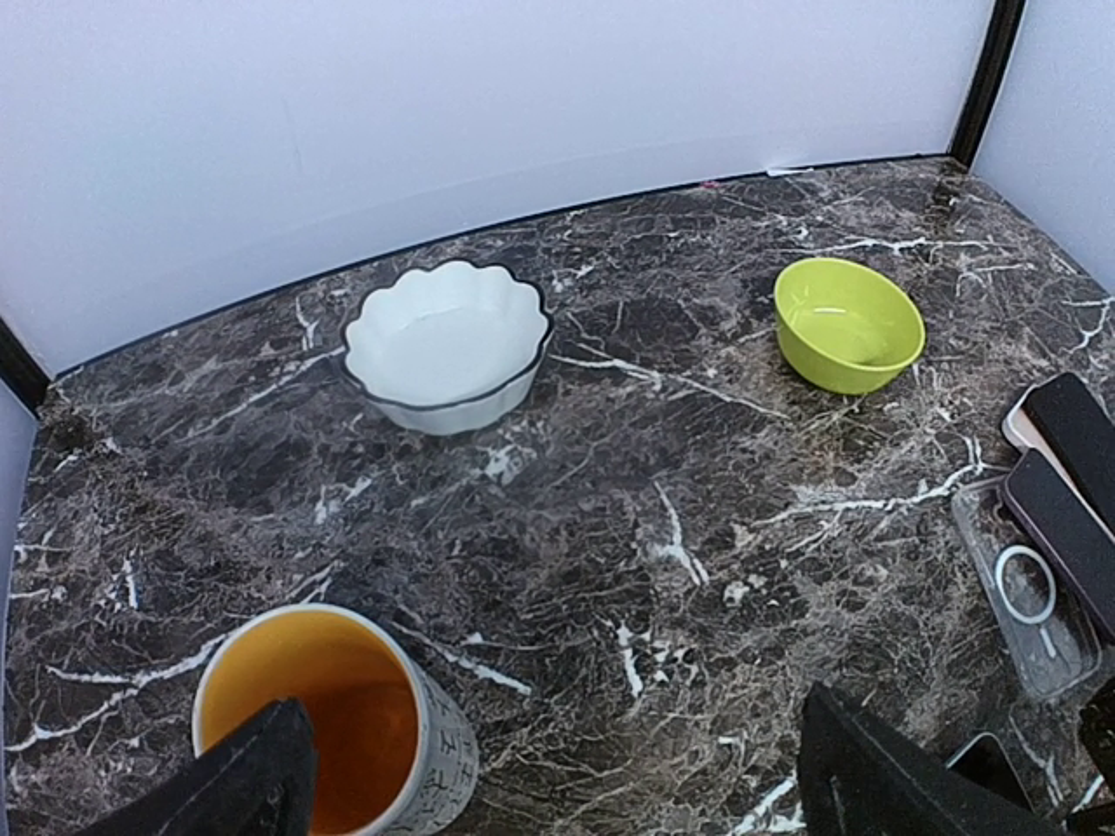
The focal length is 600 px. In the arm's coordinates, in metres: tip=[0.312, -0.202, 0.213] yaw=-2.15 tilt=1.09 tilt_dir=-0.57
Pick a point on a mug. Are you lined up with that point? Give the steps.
Mug: at (323, 714)
Going straight down, the gripper lands at: (563, 795)
Offset right in the picture ≈ -0.113 m
Offset up in the picture ≈ 0.031 m
Picture right, in the arm's axes = (cos(yaw), sin(yaw)) = (cos(-2.15), sin(-2.15)) = (-0.547, -0.837)
Picture up, in the arm's axes = (-sin(yaw), cos(yaw)) = (0.837, -0.547)
Move = offset right × picture right + offset up × picture up = -0.113 × (-0.547, -0.837) + 0.031 × (0.837, -0.547) = (0.088, 0.078) m
New position = tip + move = (0.312, -0.202) + (0.088, 0.078) = (0.400, -0.124) m
Distance to move = √(0.088² + 0.078²) = 0.118 m
Lined up (within 0.02 m)? 0.118 ≥ 0.02, so no
